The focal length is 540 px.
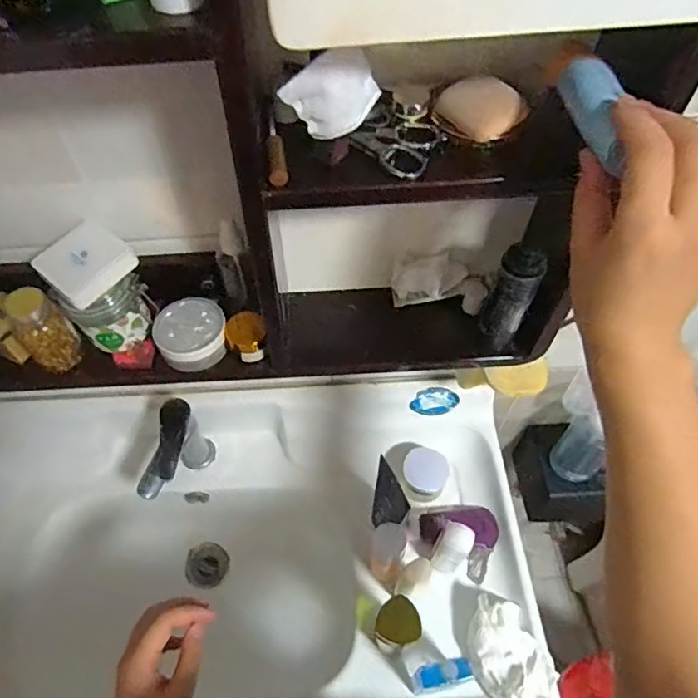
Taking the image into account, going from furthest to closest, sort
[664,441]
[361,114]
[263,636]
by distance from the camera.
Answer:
[263,636] → [361,114] → [664,441]

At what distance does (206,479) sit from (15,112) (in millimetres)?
561

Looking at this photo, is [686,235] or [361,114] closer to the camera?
[686,235]

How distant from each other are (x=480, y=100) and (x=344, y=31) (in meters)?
0.142

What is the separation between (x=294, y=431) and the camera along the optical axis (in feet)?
2.748

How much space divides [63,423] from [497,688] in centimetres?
71.4

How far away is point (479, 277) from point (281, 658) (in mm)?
576

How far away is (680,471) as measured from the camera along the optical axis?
12.71 inches

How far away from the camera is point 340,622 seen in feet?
2.382

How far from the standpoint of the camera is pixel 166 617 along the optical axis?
45.3 cm

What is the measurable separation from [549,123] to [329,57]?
16.2 cm

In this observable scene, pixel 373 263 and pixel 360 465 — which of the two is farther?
pixel 360 465

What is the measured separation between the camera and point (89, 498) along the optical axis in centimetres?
82.4

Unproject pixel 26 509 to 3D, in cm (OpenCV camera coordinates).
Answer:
(-49.9, 24.9, 78.9)

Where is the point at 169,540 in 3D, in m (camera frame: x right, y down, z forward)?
(-0.302, 0.323, 0.875)

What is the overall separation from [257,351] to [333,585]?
40.0cm

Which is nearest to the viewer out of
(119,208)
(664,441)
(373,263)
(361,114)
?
(664,441)

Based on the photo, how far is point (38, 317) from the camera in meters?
0.509

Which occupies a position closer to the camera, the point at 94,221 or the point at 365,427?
the point at 94,221

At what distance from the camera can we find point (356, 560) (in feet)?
2.514

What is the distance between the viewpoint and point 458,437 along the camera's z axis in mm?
820

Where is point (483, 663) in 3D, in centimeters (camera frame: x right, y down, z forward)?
(16.0, 38.1, 64.6)

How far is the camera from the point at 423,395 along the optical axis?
0.811m
